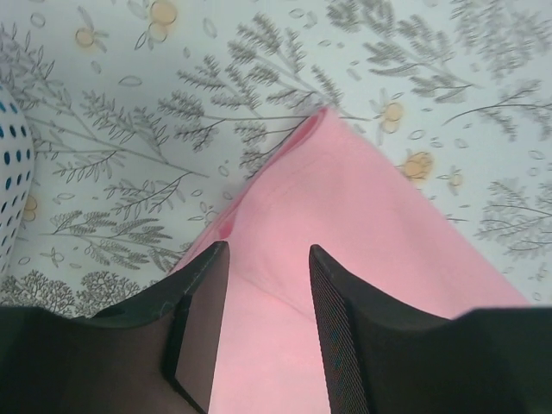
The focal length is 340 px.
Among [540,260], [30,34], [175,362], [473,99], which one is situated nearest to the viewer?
[175,362]

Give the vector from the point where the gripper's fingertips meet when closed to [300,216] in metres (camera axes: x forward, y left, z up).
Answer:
(0.064, -0.021, 0.014)

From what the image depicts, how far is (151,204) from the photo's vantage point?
7.90 inches

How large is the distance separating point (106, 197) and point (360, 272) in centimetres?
16.8

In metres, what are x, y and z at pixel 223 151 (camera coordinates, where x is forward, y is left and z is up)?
(0.196, 0.026, 0.034)

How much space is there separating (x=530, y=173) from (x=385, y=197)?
101 mm

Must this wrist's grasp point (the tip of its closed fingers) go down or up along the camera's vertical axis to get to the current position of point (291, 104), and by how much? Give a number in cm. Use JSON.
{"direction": "up", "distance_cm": 7.8}

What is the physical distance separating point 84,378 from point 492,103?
244 mm

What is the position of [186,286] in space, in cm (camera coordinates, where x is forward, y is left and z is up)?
(9.3, 2.3, -2.1)

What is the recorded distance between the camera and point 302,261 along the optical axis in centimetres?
22.3

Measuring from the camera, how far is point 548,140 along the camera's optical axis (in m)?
0.22

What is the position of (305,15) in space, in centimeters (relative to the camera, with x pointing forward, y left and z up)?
(17.9, -2.0, 10.4)

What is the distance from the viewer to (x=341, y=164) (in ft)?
0.68

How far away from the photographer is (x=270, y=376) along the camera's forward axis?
0.25 meters

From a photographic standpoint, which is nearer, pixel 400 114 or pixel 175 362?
pixel 175 362

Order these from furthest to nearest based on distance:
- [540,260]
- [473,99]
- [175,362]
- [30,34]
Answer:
1. [540,260]
2. [473,99]
3. [30,34]
4. [175,362]

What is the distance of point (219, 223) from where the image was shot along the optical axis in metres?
0.21

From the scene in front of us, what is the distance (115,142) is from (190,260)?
8.2 centimetres

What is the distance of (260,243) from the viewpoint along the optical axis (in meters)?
0.22

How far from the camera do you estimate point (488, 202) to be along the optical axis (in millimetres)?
225

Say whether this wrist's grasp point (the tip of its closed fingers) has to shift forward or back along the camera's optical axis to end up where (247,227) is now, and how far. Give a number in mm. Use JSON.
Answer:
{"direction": "forward", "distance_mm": 61}

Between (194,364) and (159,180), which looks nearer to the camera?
(194,364)

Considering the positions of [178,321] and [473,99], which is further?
[473,99]

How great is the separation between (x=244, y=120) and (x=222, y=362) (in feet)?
0.55

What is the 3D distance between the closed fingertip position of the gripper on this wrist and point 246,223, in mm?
62

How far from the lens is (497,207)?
227mm

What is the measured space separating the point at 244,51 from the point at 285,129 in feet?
0.16
